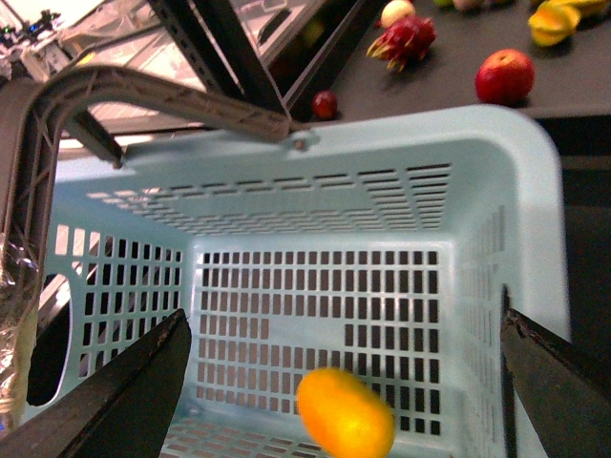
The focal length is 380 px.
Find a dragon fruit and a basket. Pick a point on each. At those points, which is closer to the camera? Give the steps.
Dragon fruit: pixel (406, 40), depth ≈ 84.4 cm
Basket: pixel (506, 154), depth ≈ 18.2 cm
Compare the depths: 18.2 < 84.4
Closer: basket
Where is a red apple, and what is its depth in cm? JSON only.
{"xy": [505, 75], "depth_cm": 64.1}
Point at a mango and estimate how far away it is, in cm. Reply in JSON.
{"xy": [346, 415], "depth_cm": 33.0}
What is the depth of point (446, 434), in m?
0.341
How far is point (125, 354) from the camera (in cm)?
7.9
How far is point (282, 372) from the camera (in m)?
0.408
